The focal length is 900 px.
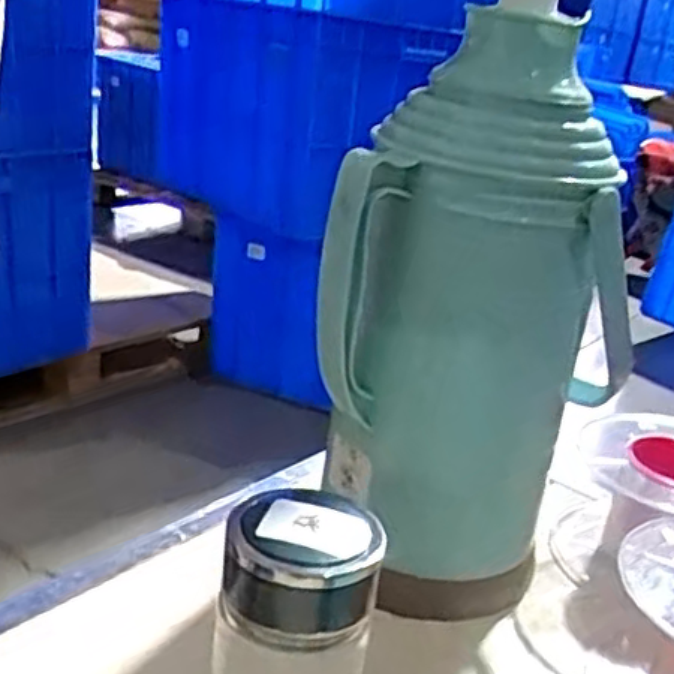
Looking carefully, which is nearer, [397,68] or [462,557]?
[462,557]

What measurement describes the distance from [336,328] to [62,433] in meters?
1.36

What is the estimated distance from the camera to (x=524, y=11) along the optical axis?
0.52 metres

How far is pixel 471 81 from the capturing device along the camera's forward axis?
53.6 cm

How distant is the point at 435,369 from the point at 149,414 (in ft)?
4.27

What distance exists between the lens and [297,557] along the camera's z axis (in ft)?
1.15

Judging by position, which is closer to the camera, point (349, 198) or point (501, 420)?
point (349, 198)

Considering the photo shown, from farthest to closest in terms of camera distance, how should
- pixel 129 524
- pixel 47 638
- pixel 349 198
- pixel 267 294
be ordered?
pixel 267 294, pixel 129 524, pixel 47 638, pixel 349 198

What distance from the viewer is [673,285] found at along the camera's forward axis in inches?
107.94

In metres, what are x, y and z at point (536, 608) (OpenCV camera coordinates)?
(0.140, 0.191, 0.619)

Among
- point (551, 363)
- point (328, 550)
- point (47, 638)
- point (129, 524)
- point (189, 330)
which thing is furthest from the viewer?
point (189, 330)

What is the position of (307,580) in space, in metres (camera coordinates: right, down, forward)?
(-0.012, 0.096, 0.353)

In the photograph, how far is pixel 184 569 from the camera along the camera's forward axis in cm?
98.2

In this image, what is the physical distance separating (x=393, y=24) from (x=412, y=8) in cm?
4.4

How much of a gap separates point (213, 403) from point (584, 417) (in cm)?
122.2

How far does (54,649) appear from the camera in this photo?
3.176 ft

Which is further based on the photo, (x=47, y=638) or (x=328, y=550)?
(x=47, y=638)

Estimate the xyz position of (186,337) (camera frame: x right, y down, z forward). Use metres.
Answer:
(-0.348, 0.003, 2.117)

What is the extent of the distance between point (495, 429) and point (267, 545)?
0.887 ft

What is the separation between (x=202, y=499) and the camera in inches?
65.75

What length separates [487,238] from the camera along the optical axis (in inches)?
22.31

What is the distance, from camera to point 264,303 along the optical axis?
184.2 cm

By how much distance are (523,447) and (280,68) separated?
1250 millimetres
